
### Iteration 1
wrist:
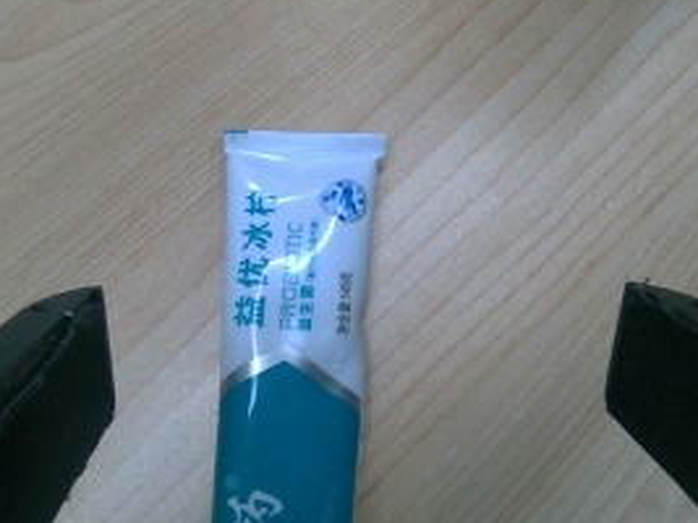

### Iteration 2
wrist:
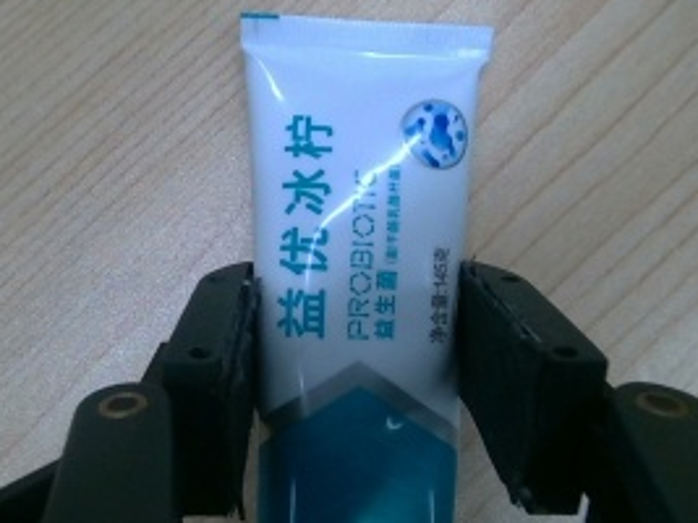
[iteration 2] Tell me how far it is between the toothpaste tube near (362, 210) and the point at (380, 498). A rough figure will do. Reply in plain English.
I get 42 mm.
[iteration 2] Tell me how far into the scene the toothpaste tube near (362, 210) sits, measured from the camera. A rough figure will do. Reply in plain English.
Depth: 85 mm.
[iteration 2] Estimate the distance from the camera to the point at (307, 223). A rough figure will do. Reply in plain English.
Roughly 84 mm.
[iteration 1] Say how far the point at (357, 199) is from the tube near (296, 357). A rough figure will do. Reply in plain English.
Looks like 45 mm.
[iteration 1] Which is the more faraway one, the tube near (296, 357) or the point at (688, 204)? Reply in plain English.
The point at (688, 204) is further.
